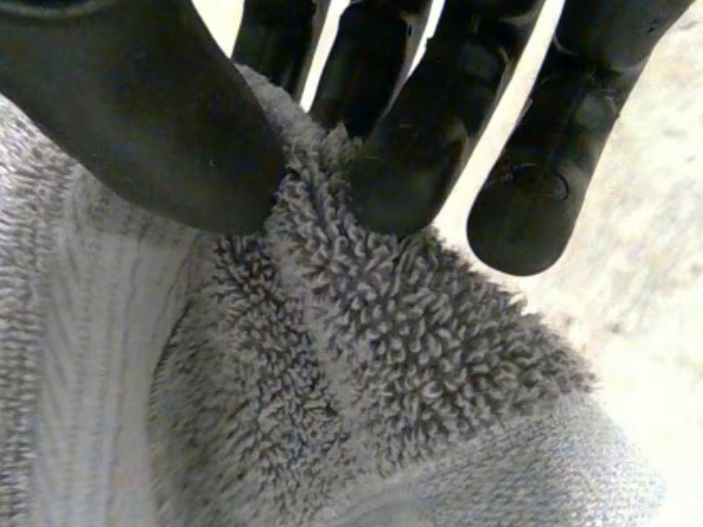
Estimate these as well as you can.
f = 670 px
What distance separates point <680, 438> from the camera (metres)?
0.56 metres
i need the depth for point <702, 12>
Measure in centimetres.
56 centimetres
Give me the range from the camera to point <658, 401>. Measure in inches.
22 inches
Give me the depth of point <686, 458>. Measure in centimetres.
56 centimetres
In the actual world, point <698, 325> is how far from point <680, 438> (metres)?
0.09 metres
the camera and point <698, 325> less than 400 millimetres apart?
No
